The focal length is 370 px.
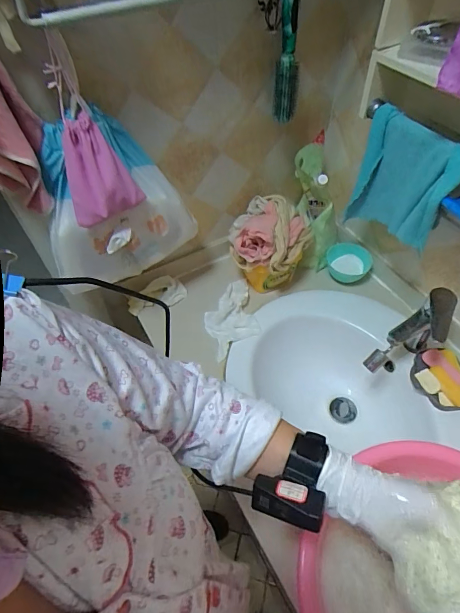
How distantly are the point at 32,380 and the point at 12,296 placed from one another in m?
0.060

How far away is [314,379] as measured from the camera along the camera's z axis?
838 millimetres

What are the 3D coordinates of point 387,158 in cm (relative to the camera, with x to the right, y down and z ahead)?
(25.9, -24.3, 61.6)

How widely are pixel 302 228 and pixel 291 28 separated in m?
0.337

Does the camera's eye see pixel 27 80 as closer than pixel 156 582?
No

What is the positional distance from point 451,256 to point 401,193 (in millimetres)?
176

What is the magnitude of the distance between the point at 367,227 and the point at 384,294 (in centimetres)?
16.3

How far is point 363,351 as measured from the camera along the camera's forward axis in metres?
0.793

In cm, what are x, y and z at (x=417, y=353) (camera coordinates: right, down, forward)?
(37.3, 9.3, 74.5)

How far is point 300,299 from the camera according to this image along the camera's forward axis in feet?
2.797

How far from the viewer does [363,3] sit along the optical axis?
2.114 feet

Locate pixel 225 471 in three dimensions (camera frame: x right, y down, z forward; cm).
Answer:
(-0.4, 17.3, 39.1)

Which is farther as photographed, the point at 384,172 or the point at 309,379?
the point at 309,379

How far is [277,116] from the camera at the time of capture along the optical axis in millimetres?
669

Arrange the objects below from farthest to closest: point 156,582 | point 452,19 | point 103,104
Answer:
point 103,104, point 452,19, point 156,582

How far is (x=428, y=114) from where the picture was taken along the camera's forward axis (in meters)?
0.635

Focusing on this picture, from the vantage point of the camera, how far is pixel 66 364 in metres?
0.270

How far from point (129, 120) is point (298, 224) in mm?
369

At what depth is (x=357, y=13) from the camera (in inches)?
26.04

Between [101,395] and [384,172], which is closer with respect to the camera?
[101,395]

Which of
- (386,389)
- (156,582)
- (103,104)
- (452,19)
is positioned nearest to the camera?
(156,582)

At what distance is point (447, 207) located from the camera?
529 millimetres

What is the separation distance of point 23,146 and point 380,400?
0.779m
